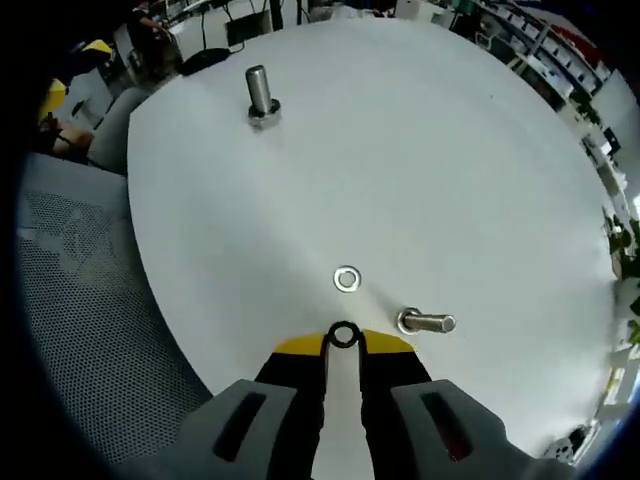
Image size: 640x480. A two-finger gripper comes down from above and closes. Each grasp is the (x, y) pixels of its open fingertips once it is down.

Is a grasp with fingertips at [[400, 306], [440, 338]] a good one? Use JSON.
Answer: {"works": true}

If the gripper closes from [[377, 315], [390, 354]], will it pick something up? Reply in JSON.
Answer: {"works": false, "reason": "misses"}

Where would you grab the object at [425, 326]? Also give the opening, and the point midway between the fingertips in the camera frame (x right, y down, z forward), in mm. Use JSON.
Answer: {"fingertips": [[386, 351], [450, 292]], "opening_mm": 55, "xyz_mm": [52, 49, 111]}

